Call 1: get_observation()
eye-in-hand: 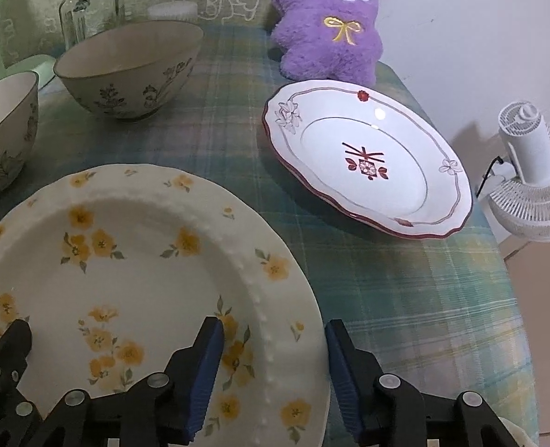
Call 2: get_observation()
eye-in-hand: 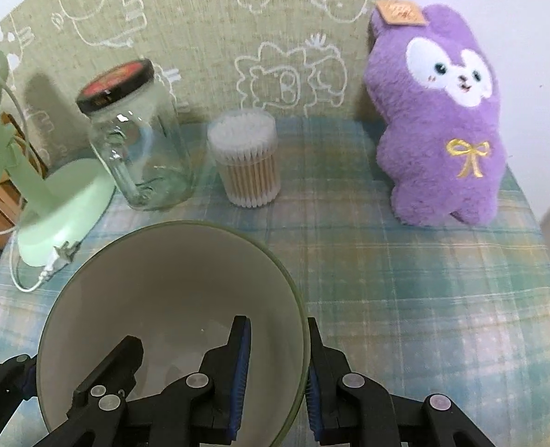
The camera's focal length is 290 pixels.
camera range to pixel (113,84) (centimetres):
17.6
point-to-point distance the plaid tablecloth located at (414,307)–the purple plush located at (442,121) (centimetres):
14.7
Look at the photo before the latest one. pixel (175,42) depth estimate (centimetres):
20.8
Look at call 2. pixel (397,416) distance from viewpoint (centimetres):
6.1
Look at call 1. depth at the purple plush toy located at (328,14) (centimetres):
24.9
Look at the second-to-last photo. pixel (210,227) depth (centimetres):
13.1
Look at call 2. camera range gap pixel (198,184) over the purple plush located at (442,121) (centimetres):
10.6
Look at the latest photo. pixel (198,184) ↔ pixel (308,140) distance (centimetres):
13.2
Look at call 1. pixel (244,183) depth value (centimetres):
19.4
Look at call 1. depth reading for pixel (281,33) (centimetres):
27.7
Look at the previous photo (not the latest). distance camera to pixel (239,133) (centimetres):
22.5
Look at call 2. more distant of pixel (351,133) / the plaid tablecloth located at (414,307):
pixel (351,133)
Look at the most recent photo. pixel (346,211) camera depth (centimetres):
25.3
